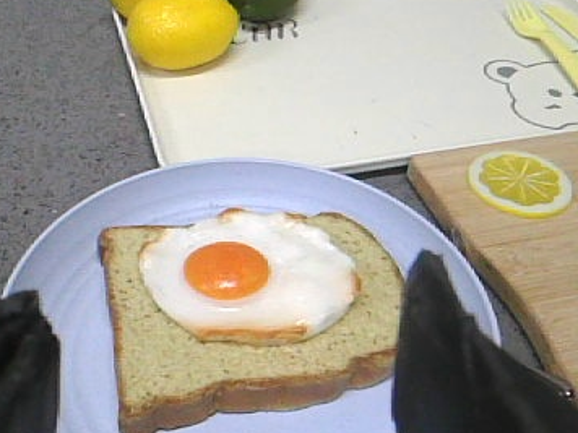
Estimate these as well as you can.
**Range to pixel (554,130) (centimeters)? Return JSON.**
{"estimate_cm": 53.8}

**Is pixel (28,373) located more distant from the camera compared to pixel (218,211)? Return JSON.**
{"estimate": false}

**Is it the case that pixel (28,404) is closer to the camera than pixel (507,253)? Return JSON.**
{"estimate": true}

**Tell me the distance between pixel (335,375) and pixel (28,373). Use centimeters. Return JSON.**
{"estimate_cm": 26.7}

